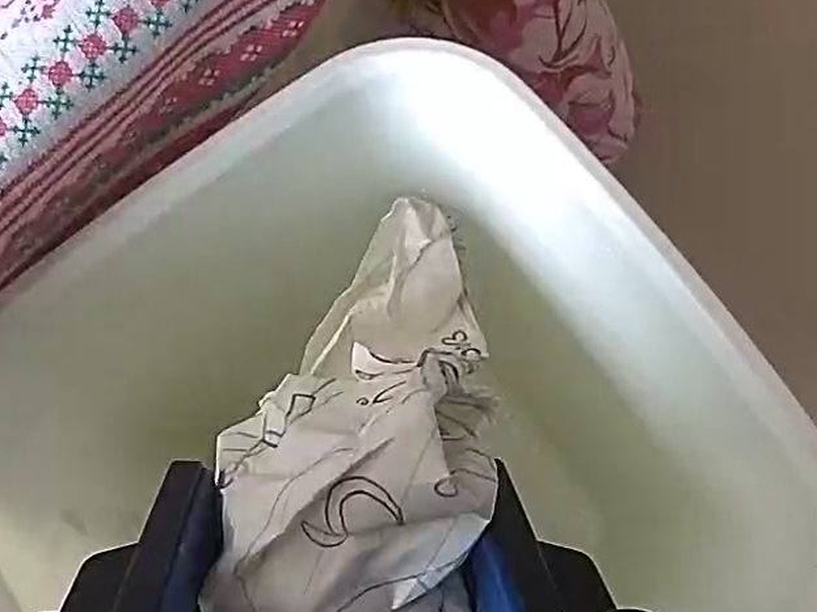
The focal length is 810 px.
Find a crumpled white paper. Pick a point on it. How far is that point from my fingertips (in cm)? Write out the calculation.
Where the fingertips would meet: pixel (346, 500), depth ≈ 12.9 cm
Crumpled white paper: pixel (375, 485), depth ≈ 9.3 cm
Forward = object depth − fingertip depth = 9.3 − 12.9 = -3.6 cm
Right of the fingertips ≈ 0.3 cm
Down from the fingertips ≈ -1.2 cm
Distance = √(forward² + right² + down²) = √((-3.6)² + 0.3² + (-1.2)²) = 3.8 cm
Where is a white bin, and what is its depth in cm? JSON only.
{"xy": [756, 367], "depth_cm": 19.6}
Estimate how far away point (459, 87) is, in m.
0.24
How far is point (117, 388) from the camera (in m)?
0.29
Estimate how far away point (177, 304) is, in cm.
27.8
